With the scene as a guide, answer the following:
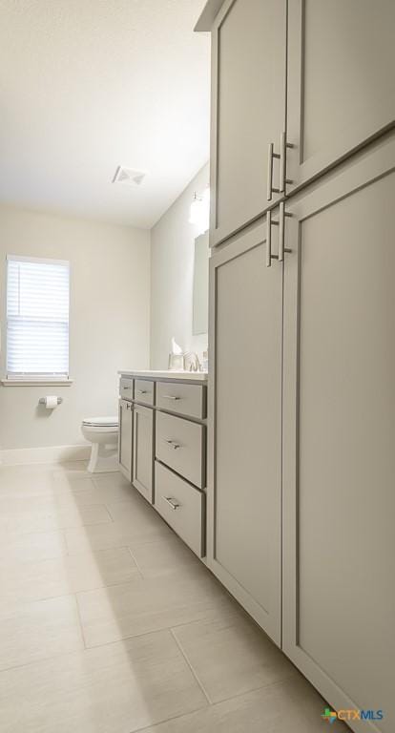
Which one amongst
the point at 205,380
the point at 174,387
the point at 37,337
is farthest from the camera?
the point at 37,337

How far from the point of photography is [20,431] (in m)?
3.71

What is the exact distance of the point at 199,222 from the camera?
9.45 ft

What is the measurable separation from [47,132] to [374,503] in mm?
2745

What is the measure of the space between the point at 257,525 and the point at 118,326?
10.4 feet

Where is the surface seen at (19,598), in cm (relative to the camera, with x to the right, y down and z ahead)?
(-64, 84, 152)

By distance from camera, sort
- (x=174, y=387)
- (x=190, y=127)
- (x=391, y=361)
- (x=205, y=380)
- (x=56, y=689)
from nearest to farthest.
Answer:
1. (x=391, y=361)
2. (x=56, y=689)
3. (x=205, y=380)
4. (x=174, y=387)
5. (x=190, y=127)

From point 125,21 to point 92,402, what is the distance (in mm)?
2920

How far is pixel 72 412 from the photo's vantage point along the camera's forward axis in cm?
390

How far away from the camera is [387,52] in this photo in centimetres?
76

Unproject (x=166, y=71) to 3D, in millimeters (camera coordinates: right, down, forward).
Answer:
(-152, -1449, 2061)

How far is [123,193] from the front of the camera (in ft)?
11.2

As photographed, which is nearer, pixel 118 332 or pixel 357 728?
pixel 357 728

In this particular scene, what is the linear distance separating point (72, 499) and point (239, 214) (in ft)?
7.03

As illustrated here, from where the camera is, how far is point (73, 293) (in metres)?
3.92

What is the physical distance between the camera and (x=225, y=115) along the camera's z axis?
1.44 meters

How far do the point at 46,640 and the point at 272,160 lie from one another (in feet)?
5.05

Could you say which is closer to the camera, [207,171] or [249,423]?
[249,423]

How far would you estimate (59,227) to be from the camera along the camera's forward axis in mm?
3867

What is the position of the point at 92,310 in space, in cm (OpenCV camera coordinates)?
(-100, -53, 399)

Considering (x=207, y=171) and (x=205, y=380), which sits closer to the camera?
(x=205, y=380)

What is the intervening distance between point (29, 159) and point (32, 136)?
0.31 metres

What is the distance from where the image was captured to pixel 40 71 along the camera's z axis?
2.06 metres
